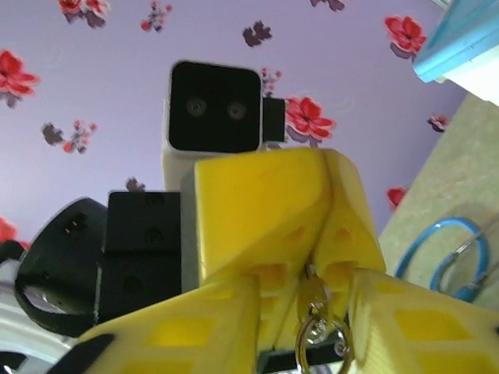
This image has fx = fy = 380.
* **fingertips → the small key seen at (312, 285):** 0.2cm.
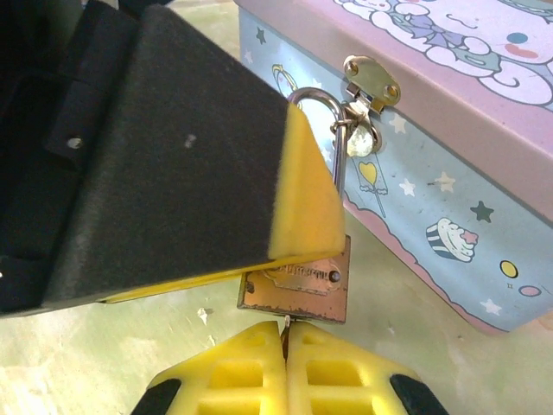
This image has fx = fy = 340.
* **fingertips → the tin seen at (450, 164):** 7.1cm.
